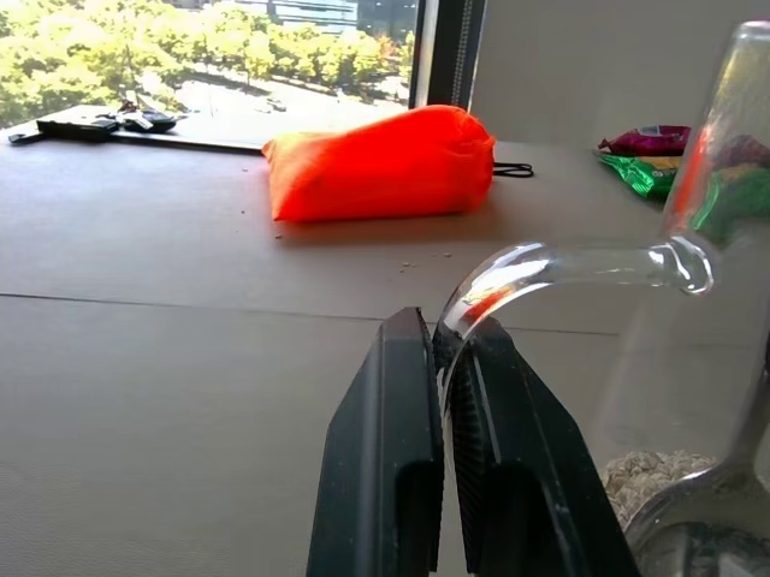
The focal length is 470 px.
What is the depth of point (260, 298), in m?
0.217
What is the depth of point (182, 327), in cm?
19.3
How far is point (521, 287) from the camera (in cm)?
8.6
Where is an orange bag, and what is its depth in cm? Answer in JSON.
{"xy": [424, 161], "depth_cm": 30.5}
